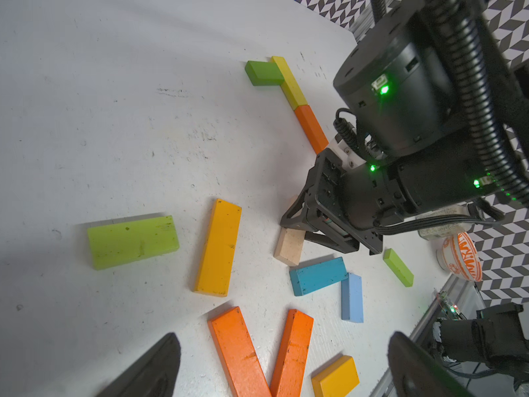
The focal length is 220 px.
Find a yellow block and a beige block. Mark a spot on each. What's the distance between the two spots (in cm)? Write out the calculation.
Yellow block: pixel (214, 272), depth ≈ 21.1 cm
Beige block: pixel (287, 254), depth ≈ 27.0 cm
Difference across the image ≈ 7.4 cm
Depth difference = 27.0 − 21.1 = 5.9 cm
Distance = √(difference across the image² + depth difference²) = √(7.4² + 5.9²) = 9.5 cm
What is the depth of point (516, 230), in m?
0.536
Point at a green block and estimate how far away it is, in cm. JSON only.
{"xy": [128, 242], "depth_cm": 18.0}
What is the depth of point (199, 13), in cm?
33.0
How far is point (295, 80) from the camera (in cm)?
42.6
